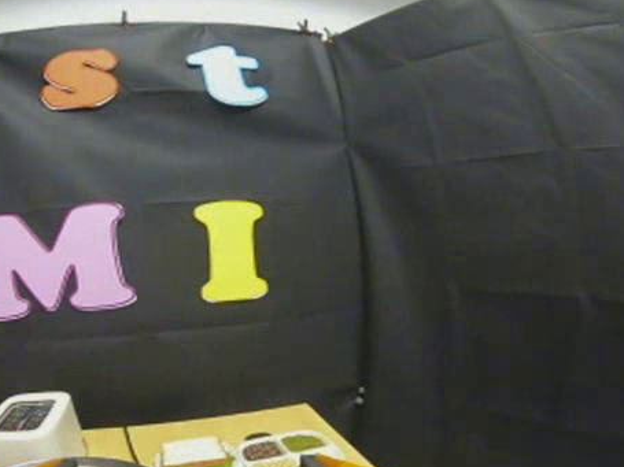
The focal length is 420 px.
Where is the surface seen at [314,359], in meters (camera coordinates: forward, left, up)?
(1.041, -0.016, -0.365)

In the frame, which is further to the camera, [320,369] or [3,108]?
[320,369]

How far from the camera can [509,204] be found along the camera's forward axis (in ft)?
2.579

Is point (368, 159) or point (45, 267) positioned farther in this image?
point (368, 159)

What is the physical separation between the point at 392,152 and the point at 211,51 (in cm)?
53.9

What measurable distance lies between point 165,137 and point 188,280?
38.3 cm

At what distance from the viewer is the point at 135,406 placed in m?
0.807

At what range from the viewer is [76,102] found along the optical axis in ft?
2.656

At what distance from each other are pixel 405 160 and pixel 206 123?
0.484 metres

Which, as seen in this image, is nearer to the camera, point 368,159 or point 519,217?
point 519,217

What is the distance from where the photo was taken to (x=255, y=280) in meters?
0.971

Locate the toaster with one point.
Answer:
(29,430)

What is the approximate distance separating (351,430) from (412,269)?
0.572 metres

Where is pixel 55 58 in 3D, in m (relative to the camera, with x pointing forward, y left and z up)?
(0.789, 0.556, 0.544)

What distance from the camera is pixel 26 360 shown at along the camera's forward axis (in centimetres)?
69.9

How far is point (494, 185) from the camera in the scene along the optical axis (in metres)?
0.813

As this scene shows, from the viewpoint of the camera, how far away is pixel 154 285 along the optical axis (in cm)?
85.5

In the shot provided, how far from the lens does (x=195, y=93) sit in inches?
37.16
